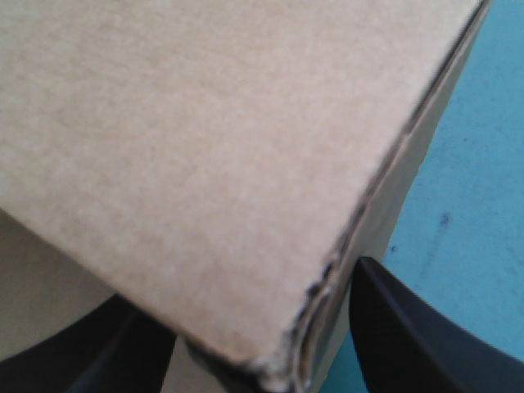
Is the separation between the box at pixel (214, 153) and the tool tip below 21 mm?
No.
